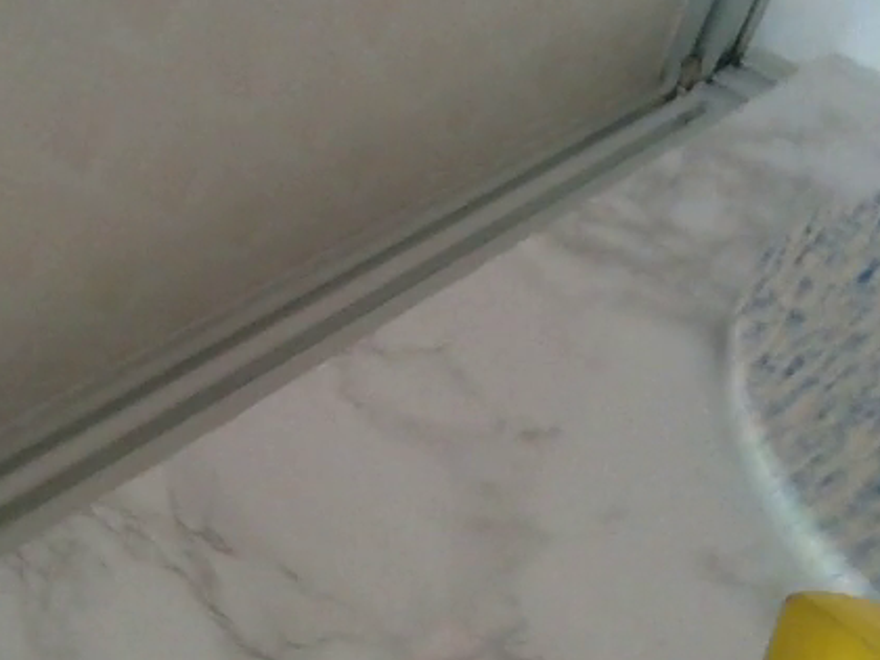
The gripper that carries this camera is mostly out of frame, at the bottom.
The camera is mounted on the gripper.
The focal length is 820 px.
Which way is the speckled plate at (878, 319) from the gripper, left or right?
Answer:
right
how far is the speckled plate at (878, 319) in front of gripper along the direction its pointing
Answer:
roughly 22.3 cm
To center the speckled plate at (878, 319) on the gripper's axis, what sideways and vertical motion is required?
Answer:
right: 20.3 cm / down: 6.4 cm
